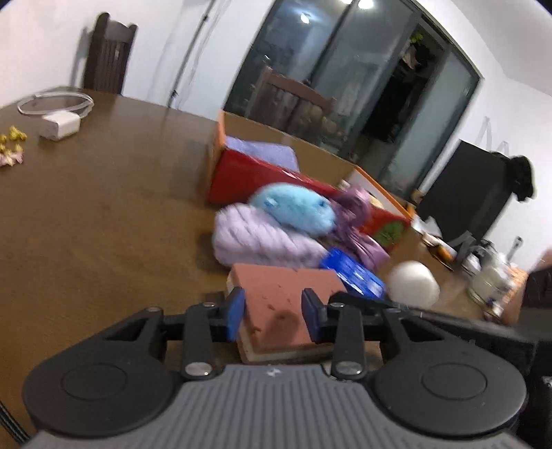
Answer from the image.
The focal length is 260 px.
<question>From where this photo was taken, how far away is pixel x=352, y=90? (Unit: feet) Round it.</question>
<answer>About 6 ft.</answer>
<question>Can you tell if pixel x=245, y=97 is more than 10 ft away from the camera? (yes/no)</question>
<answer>no</answer>
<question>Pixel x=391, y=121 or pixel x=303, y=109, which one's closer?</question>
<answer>That would be pixel x=303, y=109.</answer>
